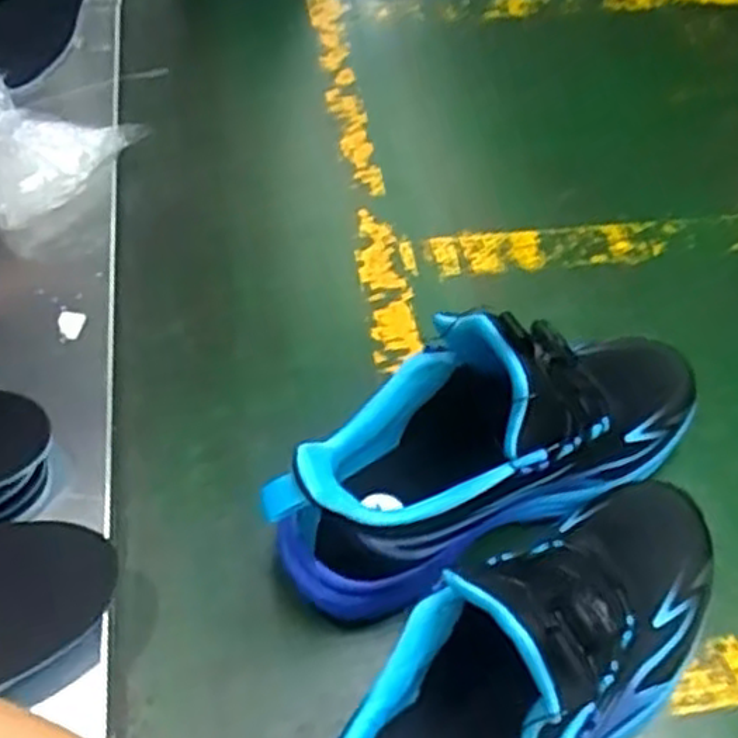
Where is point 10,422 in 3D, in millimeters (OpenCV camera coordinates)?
(-200, 29, 492)

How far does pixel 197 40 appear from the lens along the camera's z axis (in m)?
0.774

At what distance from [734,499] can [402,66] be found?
1.492 feet

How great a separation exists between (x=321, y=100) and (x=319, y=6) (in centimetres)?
14.3

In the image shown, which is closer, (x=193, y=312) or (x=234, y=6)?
(x=193, y=312)

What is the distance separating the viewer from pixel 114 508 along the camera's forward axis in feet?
1.679

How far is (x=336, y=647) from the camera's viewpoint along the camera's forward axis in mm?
474

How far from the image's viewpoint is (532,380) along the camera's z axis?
39.3 centimetres

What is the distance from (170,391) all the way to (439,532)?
0.722ft

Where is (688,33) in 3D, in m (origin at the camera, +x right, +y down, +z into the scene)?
(0.299, -0.316, 0.805)

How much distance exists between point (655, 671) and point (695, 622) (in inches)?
1.41

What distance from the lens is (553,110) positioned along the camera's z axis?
72.6 cm

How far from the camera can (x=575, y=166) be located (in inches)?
27.30

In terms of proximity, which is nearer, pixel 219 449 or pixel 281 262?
pixel 219 449

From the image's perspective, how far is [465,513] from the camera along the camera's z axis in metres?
0.423

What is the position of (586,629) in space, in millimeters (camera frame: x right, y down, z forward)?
(83, 99, 337)

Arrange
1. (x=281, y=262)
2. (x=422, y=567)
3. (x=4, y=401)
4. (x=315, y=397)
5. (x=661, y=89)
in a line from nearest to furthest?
(x=422, y=567), (x=4, y=401), (x=315, y=397), (x=281, y=262), (x=661, y=89)

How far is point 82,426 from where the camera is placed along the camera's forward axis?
518 millimetres

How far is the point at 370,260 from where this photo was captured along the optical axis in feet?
2.054

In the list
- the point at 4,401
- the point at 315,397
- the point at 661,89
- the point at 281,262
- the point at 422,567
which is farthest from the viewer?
the point at 661,89

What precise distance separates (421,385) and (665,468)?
0.579 ft

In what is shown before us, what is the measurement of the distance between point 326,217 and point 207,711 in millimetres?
350

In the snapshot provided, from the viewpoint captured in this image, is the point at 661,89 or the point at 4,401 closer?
the point at 4,401
